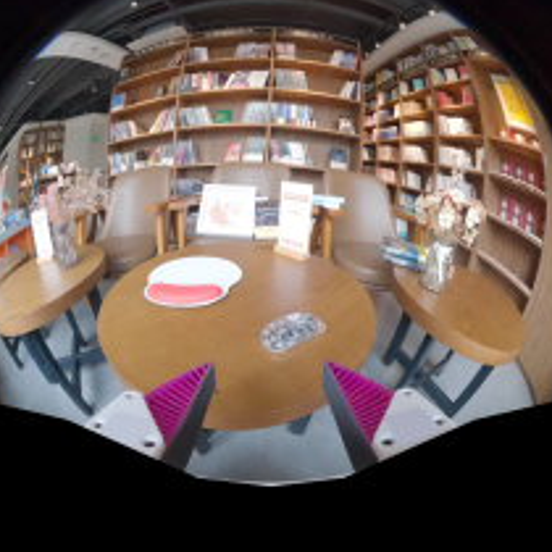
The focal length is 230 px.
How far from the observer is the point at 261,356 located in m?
0.329

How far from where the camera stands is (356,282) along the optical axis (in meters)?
0.567

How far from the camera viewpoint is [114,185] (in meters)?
1.134

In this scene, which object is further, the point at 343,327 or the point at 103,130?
the point at 103,130

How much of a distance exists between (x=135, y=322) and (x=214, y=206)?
933 mm

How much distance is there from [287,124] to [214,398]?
86.34 inches

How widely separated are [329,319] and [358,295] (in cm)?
12.9

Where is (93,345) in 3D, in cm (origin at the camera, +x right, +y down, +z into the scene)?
(-95.5, 36.4, 87.0)

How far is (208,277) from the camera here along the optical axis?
537 mm

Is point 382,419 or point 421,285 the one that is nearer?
point 382,419

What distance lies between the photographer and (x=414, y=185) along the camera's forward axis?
8.259 ft

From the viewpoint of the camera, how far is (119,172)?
6.128 feet

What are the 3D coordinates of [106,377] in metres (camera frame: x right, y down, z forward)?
(-0.745, 0.446, 0.725)

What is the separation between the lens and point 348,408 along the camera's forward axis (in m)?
0.096

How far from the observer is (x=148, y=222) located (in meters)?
1.202

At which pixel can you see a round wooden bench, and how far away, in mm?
(240, 366), 307 mm

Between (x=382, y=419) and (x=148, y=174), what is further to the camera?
(x=148, y=174)

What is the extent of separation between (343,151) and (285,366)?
7.533 ft
